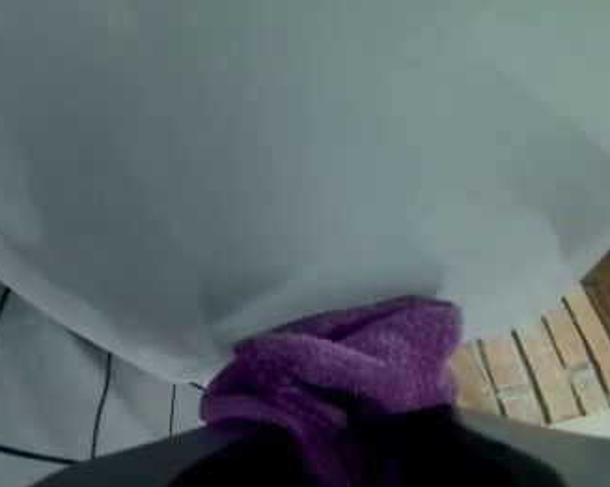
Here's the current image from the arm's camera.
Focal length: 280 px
Question: point (x=353, y=454) further from lens than point (x=536, y=379)
True or false?
Answer: false

Question: At what distance from the camera does point (x=303, y=439) appear?
Answer: 71 mm

Question: If you measured straight from point (x=517, y=377) to point (x=536, y=379) with a ruler, what would you get?
Answer: 28 mm

Question: point (x=597, y=331) further than 200 mm from cam
True or false?
Answer: true

Question: From the camera, how far is point (x=517, y=377)?
Answer: 277 mm

